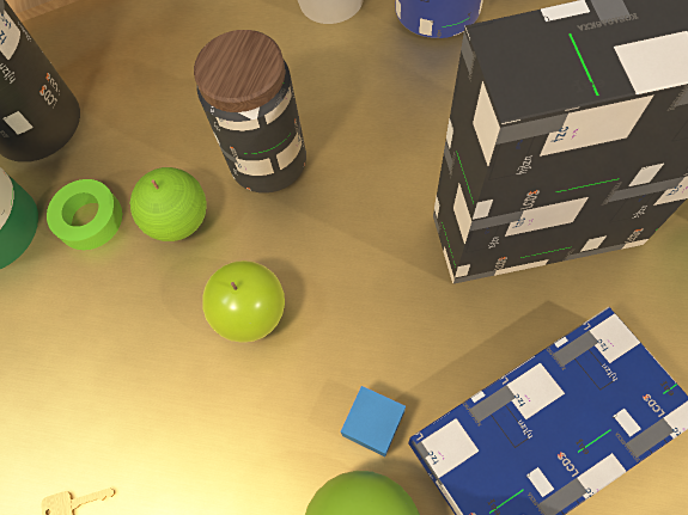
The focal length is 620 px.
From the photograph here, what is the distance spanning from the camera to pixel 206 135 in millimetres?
554

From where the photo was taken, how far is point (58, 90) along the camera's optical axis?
1.739 feet

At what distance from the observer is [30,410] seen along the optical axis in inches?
18.31

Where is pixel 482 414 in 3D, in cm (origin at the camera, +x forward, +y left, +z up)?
(41.2, -9.0, -10.2)

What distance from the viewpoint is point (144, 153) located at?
550 millimetres

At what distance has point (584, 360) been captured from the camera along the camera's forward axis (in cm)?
42.2

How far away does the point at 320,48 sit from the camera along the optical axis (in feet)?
1.917

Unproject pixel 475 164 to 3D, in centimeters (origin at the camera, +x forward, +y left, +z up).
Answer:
(34.9, -7.2, 5.2)

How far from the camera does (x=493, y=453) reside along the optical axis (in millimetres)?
402

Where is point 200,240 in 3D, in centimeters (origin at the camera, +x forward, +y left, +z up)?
(51.3, 12.0, 1.4)

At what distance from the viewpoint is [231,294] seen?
433 millimetres

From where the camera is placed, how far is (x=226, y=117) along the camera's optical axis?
0.427 m

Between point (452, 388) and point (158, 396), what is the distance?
0.720ft
